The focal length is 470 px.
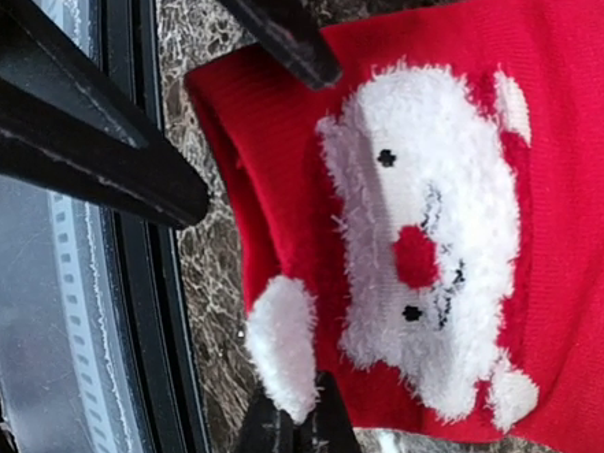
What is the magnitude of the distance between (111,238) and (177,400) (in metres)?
0.073

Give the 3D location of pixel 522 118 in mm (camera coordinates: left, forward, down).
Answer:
(-36, 69, -17)

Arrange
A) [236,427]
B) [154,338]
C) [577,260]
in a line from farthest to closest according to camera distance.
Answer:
1. [154,338]
2. [236,427]
3. [577,260]

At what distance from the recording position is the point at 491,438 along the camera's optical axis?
0.077 m

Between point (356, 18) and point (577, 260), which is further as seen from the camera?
point (356, 18)

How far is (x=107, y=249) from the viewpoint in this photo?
190 millimetres

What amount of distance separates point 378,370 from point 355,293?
1.6 cm

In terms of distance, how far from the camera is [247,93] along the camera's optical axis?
0.077 metres

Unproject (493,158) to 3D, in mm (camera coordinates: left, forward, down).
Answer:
(-32, 73, -11)

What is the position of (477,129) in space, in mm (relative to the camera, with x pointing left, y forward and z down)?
(-29, 73, -16)

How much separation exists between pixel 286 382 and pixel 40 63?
0.072 metres

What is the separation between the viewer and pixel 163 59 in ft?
0.482

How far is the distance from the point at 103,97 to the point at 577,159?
8.1 cm

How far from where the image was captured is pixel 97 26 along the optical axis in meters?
0.183

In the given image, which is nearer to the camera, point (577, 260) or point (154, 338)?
point (577, 260)

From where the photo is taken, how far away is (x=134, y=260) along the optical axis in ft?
0.567

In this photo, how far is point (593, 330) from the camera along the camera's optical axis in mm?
64

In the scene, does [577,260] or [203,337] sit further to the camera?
[203,337]

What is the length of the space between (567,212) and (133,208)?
68 millimetres

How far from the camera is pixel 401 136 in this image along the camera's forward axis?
0.264 feet

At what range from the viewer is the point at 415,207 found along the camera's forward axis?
8.1 centimetres

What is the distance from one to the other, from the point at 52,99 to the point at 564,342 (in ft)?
0.326

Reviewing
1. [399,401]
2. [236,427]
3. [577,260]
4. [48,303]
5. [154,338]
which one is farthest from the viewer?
[48,303]
